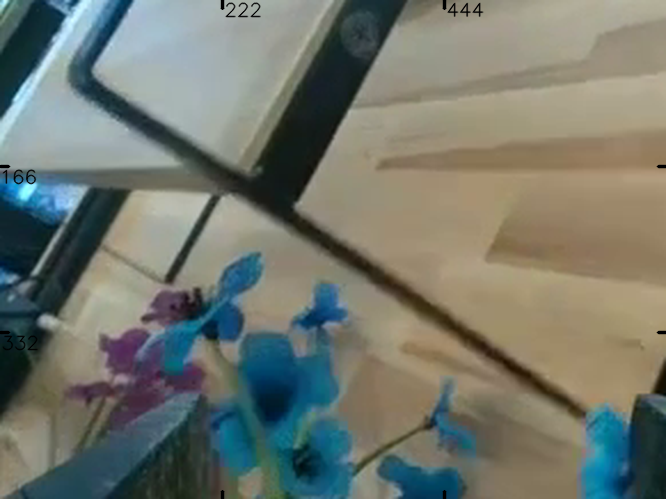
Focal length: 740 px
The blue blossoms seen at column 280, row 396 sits 8.0 inches from the camera.
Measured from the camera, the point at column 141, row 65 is 9.5 inches away.
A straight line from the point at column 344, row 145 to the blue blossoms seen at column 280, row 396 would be 10.6 inches long.
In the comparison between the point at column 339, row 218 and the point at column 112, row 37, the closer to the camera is the point at column 112, row 37.
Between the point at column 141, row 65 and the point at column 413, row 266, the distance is 6.1 inches.
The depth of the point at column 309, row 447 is 8.5 inches.
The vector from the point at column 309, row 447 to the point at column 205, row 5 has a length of 5.2 inches.
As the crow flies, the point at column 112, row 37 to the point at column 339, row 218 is 11.6 inches.
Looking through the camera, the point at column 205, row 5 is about 8.6 inches away.
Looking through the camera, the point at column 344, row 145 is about 17.8 inches away.
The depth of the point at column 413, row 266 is 13.4 inches.
